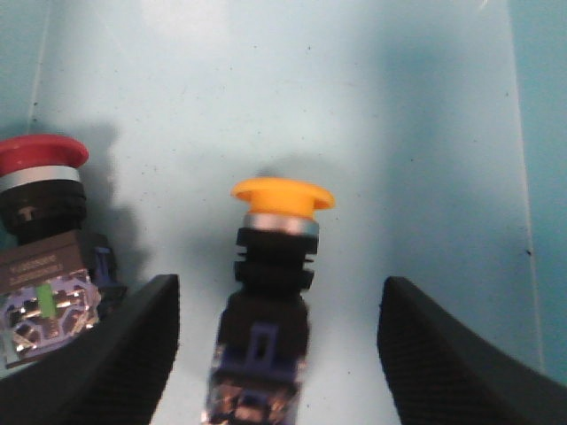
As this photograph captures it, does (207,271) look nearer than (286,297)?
No

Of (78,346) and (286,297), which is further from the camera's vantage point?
(286,297)

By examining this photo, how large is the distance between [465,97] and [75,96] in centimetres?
18.2

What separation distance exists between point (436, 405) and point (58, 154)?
149 millimetres

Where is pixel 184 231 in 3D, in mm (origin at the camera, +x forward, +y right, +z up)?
(195, -43, -13)

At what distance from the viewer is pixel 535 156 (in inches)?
7.45

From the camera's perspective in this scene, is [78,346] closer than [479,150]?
Yes

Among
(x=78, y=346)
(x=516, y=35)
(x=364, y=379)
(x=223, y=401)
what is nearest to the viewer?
(x=78, y=346)

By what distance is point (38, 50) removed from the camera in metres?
0.203

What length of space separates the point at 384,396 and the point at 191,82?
16.4 cm

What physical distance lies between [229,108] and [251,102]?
0.034 ft

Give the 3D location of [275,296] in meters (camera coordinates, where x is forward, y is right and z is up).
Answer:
(0.151, -0.002, -0.033)

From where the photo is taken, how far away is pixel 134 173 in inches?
7.85

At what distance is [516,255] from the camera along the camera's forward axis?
189 mm

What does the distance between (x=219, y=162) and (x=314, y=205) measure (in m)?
0.058

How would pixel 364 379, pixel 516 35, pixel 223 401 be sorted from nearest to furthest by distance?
pixel 223 401, pixel 364 379, pixel 516 35

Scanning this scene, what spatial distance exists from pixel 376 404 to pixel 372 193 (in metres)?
0.089

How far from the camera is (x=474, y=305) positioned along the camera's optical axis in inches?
7.28

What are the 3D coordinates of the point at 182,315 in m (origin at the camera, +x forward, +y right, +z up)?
(0.188, -0.042, -0.049)

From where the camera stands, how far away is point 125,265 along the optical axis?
0.190 m

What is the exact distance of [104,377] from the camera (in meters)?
0.078

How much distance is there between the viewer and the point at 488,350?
85mm

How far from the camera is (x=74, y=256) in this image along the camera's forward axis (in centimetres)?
15.3
